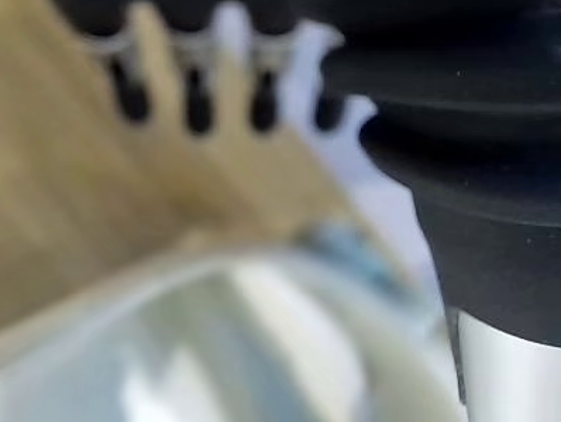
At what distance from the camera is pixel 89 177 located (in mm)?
207

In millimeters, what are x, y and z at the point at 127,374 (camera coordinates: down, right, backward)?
(67, -63, -178)

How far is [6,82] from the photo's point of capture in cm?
19.6

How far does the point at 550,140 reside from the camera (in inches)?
2.45

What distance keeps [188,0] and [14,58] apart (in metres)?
0.156

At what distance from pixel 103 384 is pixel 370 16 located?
16.4cm

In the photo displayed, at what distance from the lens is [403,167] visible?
0.074m

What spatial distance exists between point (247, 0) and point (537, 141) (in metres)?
0.065

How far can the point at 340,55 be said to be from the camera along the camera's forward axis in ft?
0.232

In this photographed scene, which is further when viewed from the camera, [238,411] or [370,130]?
[238,411]

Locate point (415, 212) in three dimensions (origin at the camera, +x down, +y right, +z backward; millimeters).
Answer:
(0, 26, -86)

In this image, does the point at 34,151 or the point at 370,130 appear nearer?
the point at 370,130

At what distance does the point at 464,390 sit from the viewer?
10.0 centimetres

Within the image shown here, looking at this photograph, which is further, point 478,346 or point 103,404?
point 103,404

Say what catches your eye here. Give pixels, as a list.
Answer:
- white slipper (216, 394)

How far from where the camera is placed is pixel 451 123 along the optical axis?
2.69 inches

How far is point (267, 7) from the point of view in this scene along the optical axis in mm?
100
